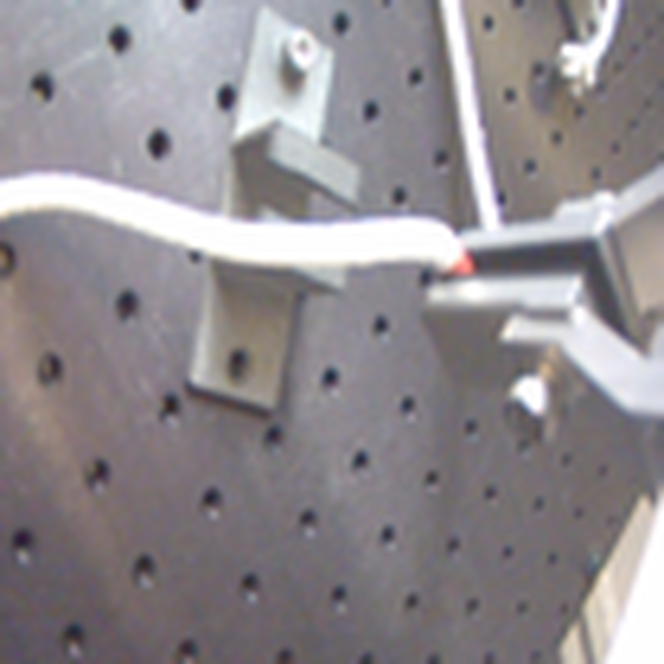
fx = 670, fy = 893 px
Input: farther from camera: the point at (x=156, y=609) or the fixture at (x=264, y=245)?
Output: point at (x=156, y=609)
Input: how far away is the point at (x=175, y=545) from the camera in this shot
I need it in cm. Leave out the unit.
Output: 18.3
Input: Find out if the point at (x=373, y=328) is farther than 15 cm from the camera
Output: yes
Input: When you look at this photo, can you tell me which of the two, the point at (x=169, y=622) or the point at (x=552, y=245), is positioned farther away from the camera that took it?
Output: point at (x=169, y=622)
